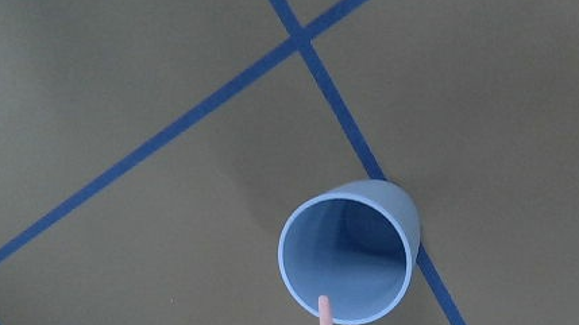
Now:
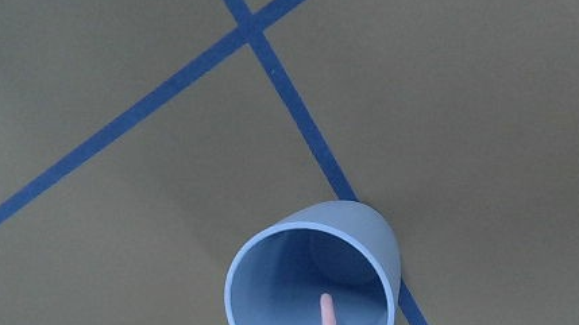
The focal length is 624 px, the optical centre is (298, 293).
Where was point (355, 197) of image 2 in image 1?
[384, 177]
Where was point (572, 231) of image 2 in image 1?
[566, 205]
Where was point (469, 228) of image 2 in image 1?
[479, 203]
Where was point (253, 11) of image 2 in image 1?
[302, 25]
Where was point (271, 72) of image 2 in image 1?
[316, 73]
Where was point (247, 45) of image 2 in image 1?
[297, 52]
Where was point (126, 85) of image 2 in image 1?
[196, 84]
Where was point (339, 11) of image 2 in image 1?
[373, 24]
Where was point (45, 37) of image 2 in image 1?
[130, 44]
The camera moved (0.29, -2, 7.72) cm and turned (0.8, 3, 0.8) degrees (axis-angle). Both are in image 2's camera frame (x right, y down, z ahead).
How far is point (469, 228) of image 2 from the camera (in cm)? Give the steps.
In image 1: (479, 203)
Lens distortion: small
Without the rotation = (479, 203) rotated by (-0.8, -3, -0.8) degrees = (443, 211)
Parallax in x = 443 − 469 = -26 px
Pixels from centre = 443 − 298 = 145 px
Depth = (focal length × move right − pixels from centre × move ahead) ÷ parallax = (624 × 0.29 − 145 × 7.72) ÷ (-26) = (180.96 − 1119.4) ÷ (-26) = -938.44 ÷ (-26) = 36.1 cm
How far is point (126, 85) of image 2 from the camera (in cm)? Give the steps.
In image 1: (196, 84)
Lens distortion: small
Without the rotation = (196, 84) rotated by (-0.8, -3, -0.8) degrees = (160, 93)
Parallax in x = 160 − 126 = 34 px
Pixels from centre = 160 − 298 = -138 px
Depth = (focal length × move right − pixels from centre × move ahead) ÷ parallax = (624 × 0.29 − (-138) × 7.72) ÷ 34 = (180.96 − (-1065.36)) ÷ 34 = 1246.32 ÷ 34 = 36.7 cm
